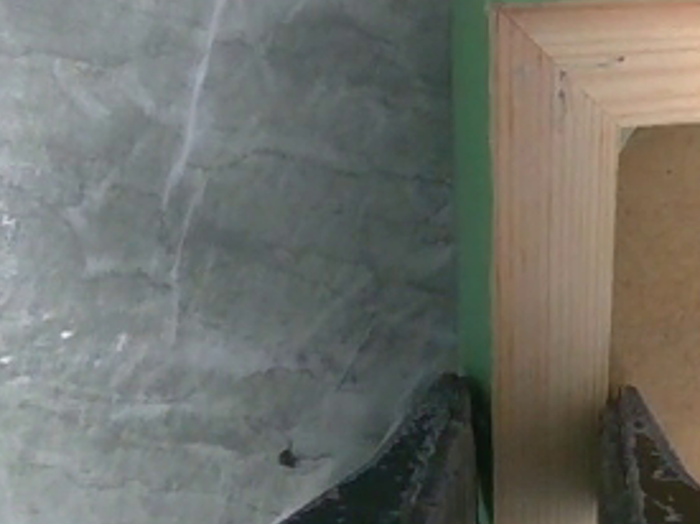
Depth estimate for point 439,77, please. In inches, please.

5.3

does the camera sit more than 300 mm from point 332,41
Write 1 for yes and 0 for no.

0

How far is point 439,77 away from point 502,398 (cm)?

4.0

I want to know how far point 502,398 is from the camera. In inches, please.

5.2

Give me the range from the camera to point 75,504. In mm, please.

155

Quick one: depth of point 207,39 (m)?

0.131

